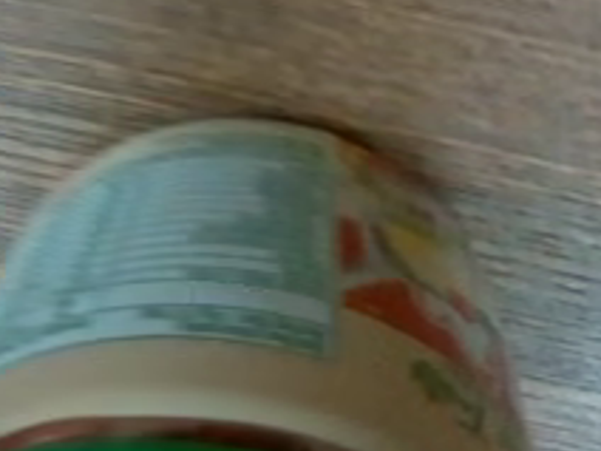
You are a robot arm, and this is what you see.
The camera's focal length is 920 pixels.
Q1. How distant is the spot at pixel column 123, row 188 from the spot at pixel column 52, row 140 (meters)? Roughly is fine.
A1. Somewhere around 0.02 meters.

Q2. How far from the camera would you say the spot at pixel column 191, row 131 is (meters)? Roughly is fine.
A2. Approximately 0.12 meters.

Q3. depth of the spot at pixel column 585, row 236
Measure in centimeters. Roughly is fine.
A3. About 13 centimeters from the camera.

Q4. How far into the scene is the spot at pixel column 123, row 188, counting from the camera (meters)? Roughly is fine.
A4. Around 0.10 meters.

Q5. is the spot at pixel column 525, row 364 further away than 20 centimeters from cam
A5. nope

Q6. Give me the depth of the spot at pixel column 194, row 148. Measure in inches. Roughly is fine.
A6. Somewhere near 4 inches.

